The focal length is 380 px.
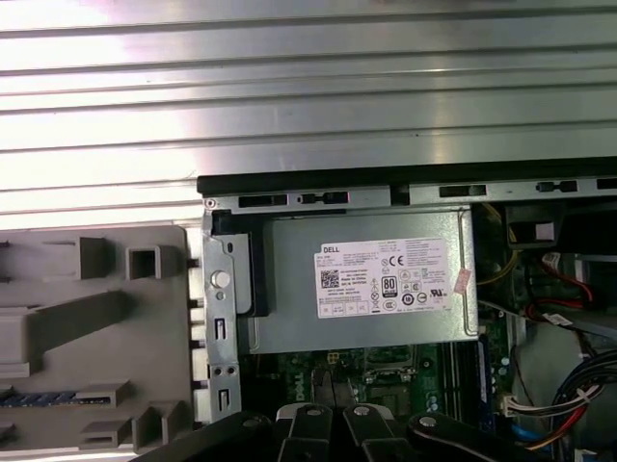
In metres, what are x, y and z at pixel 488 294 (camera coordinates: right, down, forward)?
(0.174, 0.056, 0.366)

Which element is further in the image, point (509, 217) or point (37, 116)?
point (37, 116)

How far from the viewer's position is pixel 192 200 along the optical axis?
14.93 inches

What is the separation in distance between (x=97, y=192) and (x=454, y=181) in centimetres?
33.5

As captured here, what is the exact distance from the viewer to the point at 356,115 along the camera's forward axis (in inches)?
15.13

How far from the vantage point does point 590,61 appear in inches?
15.29

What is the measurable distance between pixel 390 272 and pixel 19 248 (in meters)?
0.361

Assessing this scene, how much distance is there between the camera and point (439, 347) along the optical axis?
0.362 meters

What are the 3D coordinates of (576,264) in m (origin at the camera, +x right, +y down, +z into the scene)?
(0.216, 0.022, 0.302)

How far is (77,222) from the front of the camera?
1.237 feet

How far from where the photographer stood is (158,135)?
0.380m

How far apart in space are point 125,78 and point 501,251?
413 millimetres

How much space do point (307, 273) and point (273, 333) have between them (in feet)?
0.129

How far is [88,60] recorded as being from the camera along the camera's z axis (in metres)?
0.381

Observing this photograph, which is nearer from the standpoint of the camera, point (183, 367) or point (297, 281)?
point (297, 281)

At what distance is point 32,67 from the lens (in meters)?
0.381
